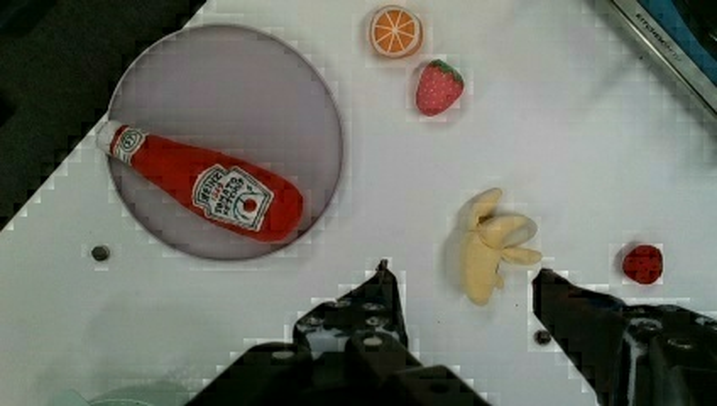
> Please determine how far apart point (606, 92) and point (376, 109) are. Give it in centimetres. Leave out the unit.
26.1
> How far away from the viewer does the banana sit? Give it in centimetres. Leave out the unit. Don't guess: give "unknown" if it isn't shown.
57.8
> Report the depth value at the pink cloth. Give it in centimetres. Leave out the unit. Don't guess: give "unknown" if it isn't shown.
unknown
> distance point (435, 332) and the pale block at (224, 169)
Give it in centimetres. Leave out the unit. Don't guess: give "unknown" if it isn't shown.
unknown
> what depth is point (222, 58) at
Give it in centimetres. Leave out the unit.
56.3
